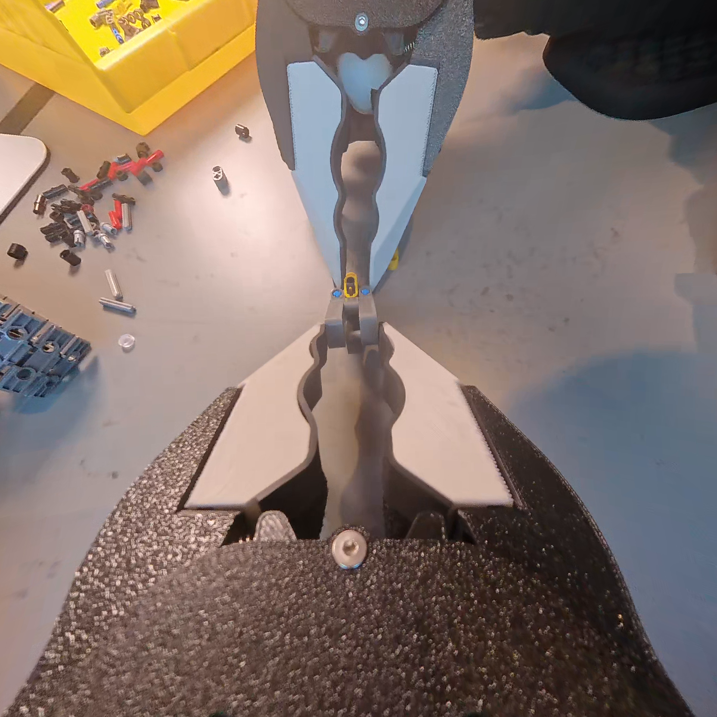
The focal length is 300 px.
> How far does the surface at (566, 306) lie from the point of view of this shot? No need to be exact. Write numbers in words.
Eighteen centimetres.
> Say which is nearer to the lens: the surface at (292, 444) or the surface at (194, 291).
The surface at (292, 444).
> For this photo, is the surface at (107, 117) or the surface at (645, 521) closer to the camera?
The surface at (645, 521).
> Okay, the surface at (298, 486) versus the surface at (75, 272): which one's closer to the camera?
The surface at (298, 486).
> Q: distance between the surface at (292, 444) and the surface at (645, 521)? No need to be exact. Write numbers in words.
Seventeen centimetres.
